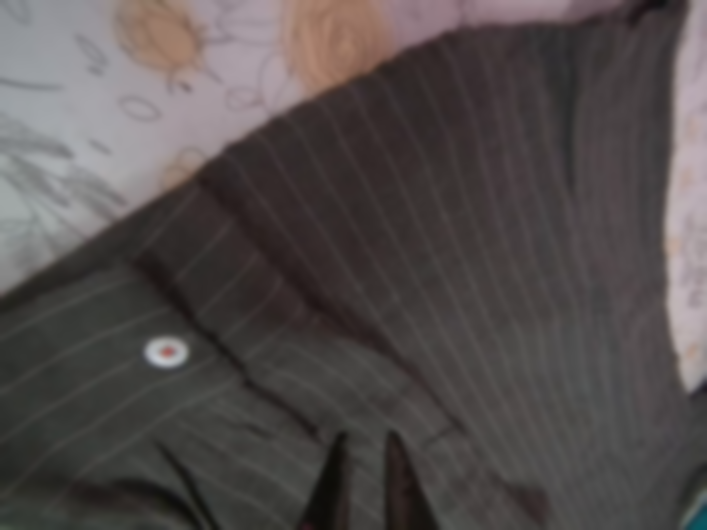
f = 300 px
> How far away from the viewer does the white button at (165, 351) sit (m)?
The depth is 0.096 meters.
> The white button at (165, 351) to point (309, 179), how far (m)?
Best guess: 0.071 meters.
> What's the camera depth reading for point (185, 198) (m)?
I'd estimate 0.093 meters.
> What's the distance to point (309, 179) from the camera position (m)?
The depth is 0.111 meters.
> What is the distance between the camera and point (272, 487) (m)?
Its depth is about 0.126 meters.
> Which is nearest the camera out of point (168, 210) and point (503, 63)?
It looks like point (168, 210) is nearer.
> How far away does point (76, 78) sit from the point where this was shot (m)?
I'd estimate 0.087 meters.
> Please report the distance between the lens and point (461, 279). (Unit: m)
That's 0.144 meters.
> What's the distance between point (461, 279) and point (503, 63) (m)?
Around 0.087 meters, point to point.
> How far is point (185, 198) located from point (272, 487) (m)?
That's roughly 0.114 meters.
